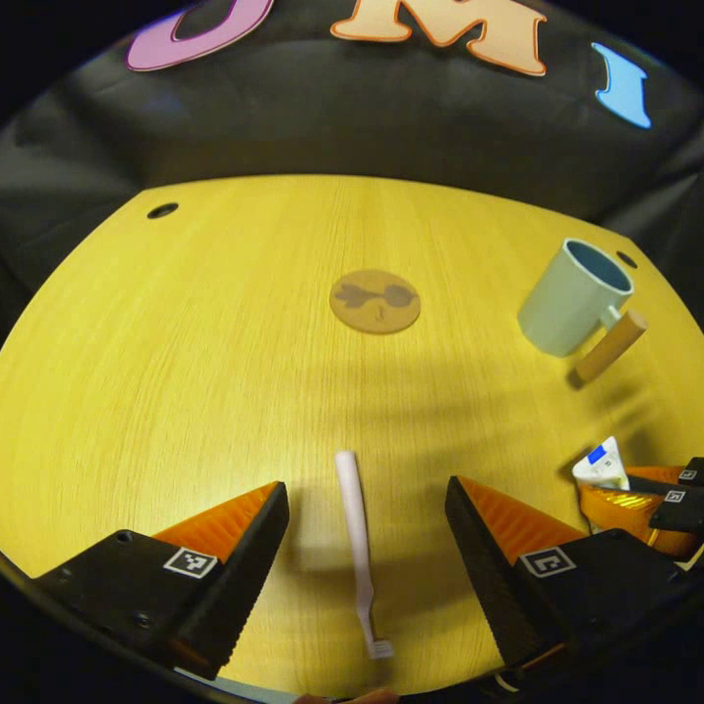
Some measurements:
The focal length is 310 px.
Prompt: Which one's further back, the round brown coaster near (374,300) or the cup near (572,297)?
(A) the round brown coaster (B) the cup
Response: A

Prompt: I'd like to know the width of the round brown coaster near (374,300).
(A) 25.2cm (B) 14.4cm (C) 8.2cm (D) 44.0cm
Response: C

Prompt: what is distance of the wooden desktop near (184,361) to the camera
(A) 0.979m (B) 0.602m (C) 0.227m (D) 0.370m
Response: C

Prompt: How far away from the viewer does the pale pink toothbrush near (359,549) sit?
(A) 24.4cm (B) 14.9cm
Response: B

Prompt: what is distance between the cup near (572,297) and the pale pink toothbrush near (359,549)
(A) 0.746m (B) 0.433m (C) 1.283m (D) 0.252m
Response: D

